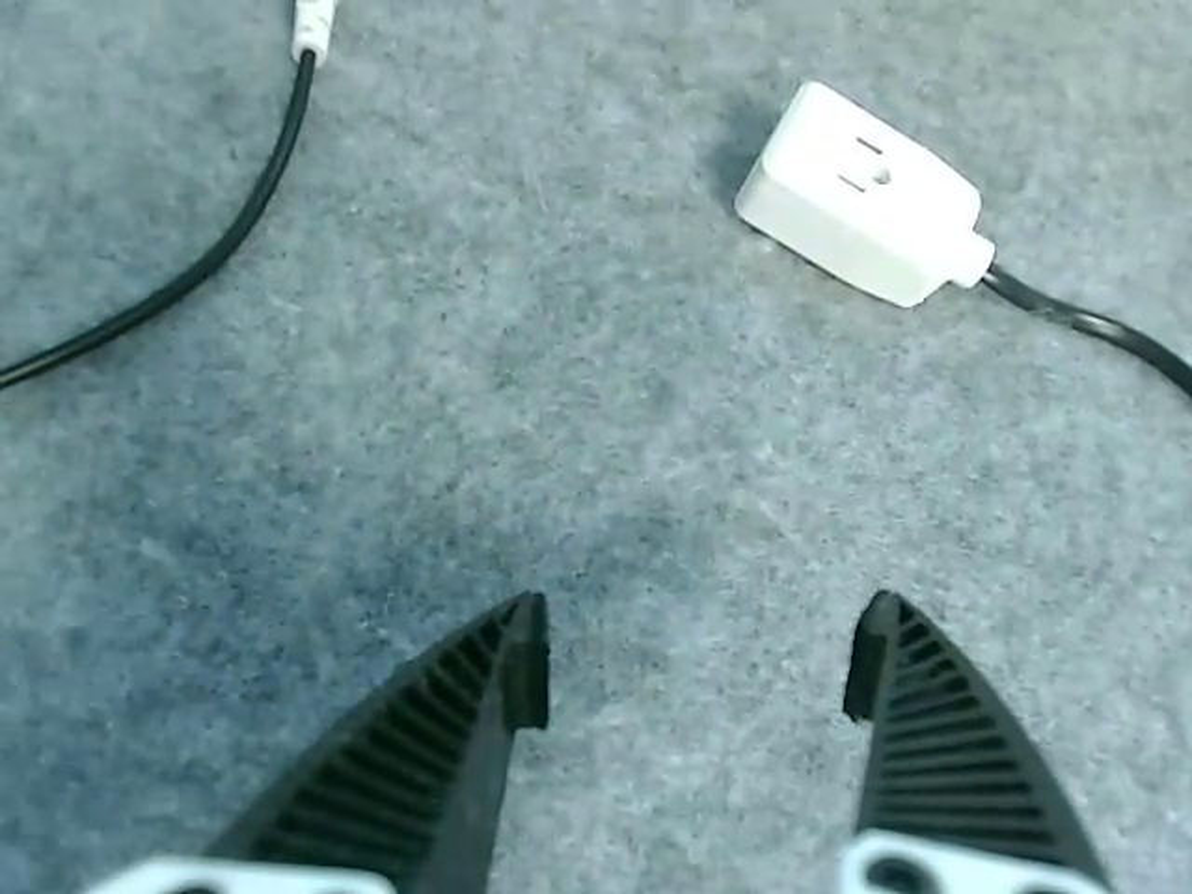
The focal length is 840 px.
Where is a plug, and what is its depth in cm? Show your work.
Position in the image: (842, 187)
Edges: (768, 143), (981, 273)
Apparent size = √((981 − 768)² + (273 − 143)²) = 250 px
Physical size ≈ 5.8 cm
Distance from the camera = focal length × physical size / apparent size = 840 × 5.8 / 250 = 19.5 cm
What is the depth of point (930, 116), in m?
0.228
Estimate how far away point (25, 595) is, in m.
0.145
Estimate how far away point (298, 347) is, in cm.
17.0
